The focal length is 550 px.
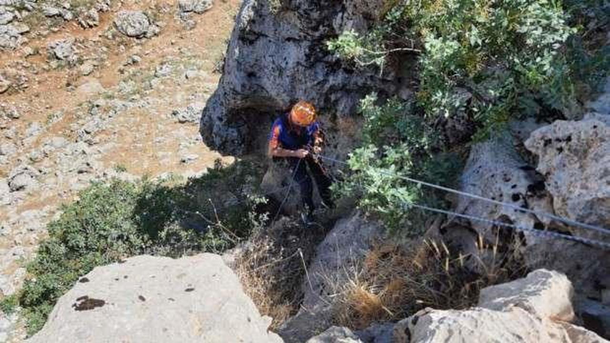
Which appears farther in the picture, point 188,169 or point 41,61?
point 41,61

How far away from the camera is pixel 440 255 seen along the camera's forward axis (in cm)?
453

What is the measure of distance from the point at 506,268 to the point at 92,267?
8.16 m

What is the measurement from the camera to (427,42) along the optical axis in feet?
16.2

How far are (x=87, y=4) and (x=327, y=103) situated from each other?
43.3 ft

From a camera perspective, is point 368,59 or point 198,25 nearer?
point 368,59

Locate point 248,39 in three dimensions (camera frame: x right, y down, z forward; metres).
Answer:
(-1.05, -2.43, 10.08)

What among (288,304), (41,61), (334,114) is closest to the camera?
(288,304)

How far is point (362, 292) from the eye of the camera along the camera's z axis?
14.7ft

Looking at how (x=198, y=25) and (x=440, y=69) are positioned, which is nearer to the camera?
(x=440, y=69)

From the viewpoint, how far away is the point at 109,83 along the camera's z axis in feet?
59.2

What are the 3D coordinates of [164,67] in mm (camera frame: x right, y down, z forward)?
(-4636, -3428, 18031)

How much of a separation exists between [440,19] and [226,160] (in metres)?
9.81

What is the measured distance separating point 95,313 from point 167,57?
15.8m

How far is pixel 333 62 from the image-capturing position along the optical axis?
8.54m

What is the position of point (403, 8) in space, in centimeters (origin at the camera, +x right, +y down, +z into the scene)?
(118, -195, 656)

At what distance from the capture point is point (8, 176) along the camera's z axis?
50.2 feet

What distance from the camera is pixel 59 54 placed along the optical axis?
59.2 ft

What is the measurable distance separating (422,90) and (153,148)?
1184 centimetres

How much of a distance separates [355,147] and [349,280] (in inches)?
122

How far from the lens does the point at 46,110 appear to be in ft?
56.9

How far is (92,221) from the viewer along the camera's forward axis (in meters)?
11.1

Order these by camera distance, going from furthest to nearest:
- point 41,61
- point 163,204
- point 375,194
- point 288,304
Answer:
point 41,61
point 163,204
point 288,304
point 375,194
